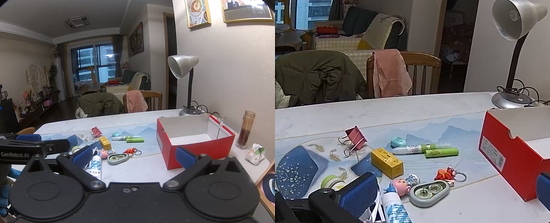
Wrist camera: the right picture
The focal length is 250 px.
Estimate how far from the lens the pink pig toy at (399, 186) is.
A: 33 inches B: 17 inches
-> B
How far away does the white tube at (398, 219) sit from the point where this was shot?
A: 7 inches B: 14 inches
-> B
What's the depth to the green battery at (442, 152)?
A: 6 inches B: 45 inches C: 11 inches D: 22 inches
-> D
From where this photo was taken, how far away is the white-and-green pen at (420, 149)?
A: 23 inches B: 37 inches
-> A
Please report the distance between the lens and the yellow box at (386, 162).
A: 20 inches B: 33 inches
-> A
Say which is more distant from the camera: the desk lamp at (515, 59) or the grey correction-tape dispenser at (429, 193).
A: the desk lamp B: the grey correction-tape dispenser
-> A
Does the spot at pixel (542, 1) fall at a range of less than 23 inches from the camera?
A: No B: Yes
-> A
